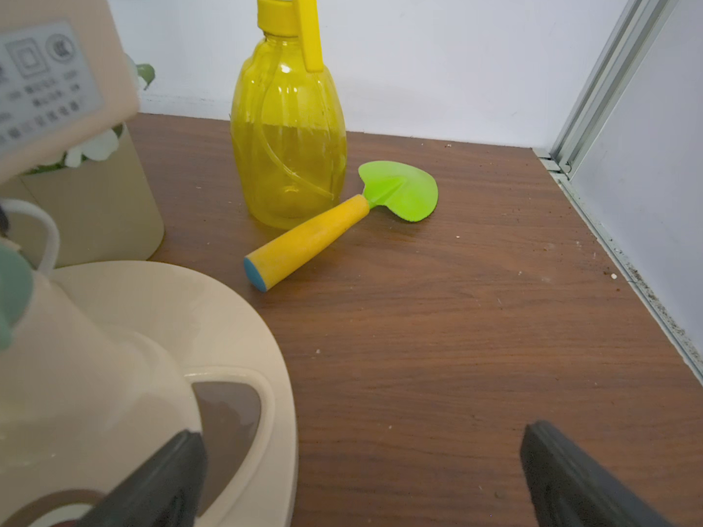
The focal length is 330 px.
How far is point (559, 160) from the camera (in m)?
0.454
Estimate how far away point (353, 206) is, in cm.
27.4
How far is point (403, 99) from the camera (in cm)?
40.3
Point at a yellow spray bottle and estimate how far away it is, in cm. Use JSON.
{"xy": [286, 118], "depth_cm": 21.7}
